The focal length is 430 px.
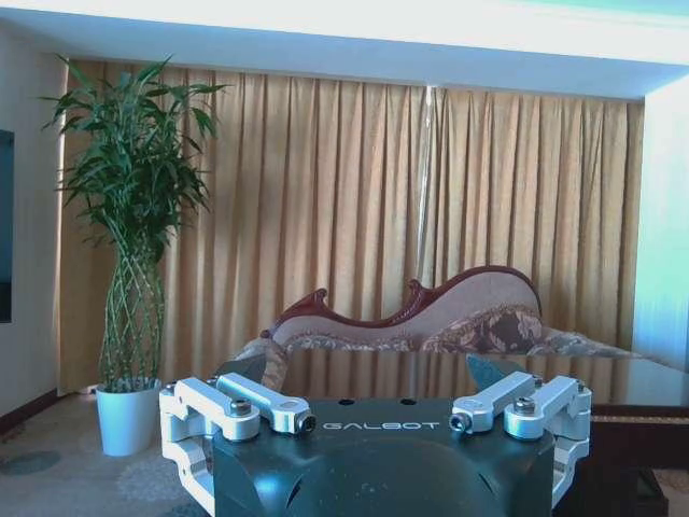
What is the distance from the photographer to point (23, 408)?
2605 millimetres

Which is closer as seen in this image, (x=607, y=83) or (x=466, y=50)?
(x=466, y=50)

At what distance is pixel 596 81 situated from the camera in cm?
270.3

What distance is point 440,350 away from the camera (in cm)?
227.0

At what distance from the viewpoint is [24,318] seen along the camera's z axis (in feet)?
8.507

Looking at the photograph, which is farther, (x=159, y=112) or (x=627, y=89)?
(x=627, y=89)

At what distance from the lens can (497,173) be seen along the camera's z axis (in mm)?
3189

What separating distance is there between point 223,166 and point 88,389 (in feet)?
6.116

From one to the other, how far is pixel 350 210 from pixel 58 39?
2.040 m

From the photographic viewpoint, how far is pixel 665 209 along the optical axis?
259.7 cm

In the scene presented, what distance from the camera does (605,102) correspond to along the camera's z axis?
323.6cm

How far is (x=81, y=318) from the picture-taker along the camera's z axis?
2.934m

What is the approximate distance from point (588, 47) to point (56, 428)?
3776 millimetres

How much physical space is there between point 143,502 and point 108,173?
5.150ft

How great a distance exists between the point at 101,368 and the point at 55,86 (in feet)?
6.227

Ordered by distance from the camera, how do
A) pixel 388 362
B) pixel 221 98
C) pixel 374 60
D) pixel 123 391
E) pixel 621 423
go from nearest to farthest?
pixel 621 423 → pixel 388 362 → pixel 123 391 → pixel 374 60 → pixel 221 98

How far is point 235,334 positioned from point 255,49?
6.175ft

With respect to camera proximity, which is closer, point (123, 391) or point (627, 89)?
point (123, 391)

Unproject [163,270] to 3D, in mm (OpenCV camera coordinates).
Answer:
(-1279, 44, 2953)

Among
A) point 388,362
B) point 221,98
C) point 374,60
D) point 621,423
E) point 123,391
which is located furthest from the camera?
point 221,98

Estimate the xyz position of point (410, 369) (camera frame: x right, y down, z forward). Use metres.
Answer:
(0.177, 0.289, 1.163)

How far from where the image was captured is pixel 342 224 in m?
3.064

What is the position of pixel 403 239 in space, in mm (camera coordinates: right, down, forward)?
(413, -181, 3071)
